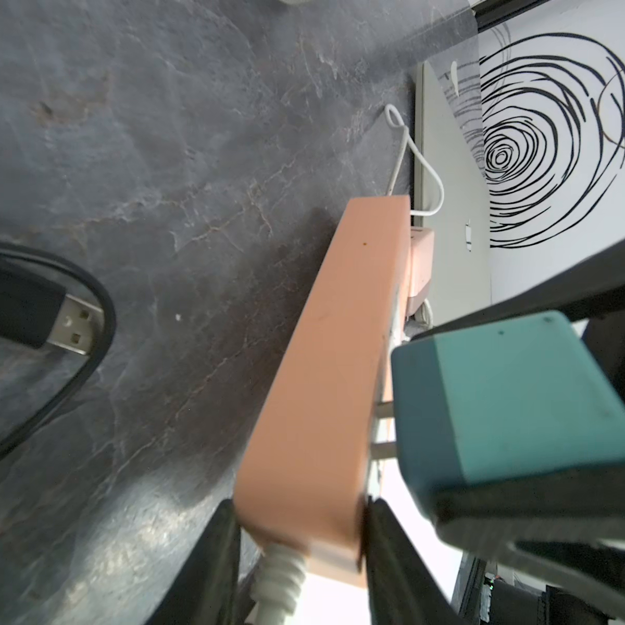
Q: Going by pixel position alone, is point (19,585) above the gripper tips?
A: No
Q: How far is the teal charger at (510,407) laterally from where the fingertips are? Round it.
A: Right: 0.05m
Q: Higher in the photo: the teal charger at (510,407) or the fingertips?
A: The teal charger at (510,407)
